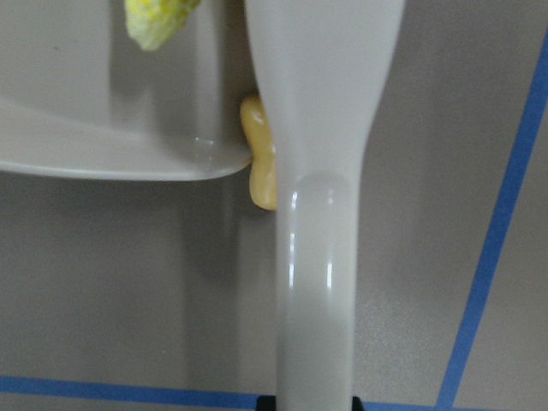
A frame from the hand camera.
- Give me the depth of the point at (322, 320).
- Looks like 9.7 centimetres.
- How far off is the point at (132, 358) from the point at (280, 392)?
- About 12.4 centimetres.
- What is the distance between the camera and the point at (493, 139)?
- About 18.3 centimetres.
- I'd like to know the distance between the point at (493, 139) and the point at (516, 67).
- My estimate is 3.2 centimetres.
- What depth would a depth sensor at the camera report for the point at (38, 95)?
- Around 16.5 centimetres.
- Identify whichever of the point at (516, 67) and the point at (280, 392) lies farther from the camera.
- The point at (516, 67) is deeper.
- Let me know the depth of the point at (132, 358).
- It's about 20.2 centimetres away.
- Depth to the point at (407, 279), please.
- It's roughly 19.9 centimetres from the lens.
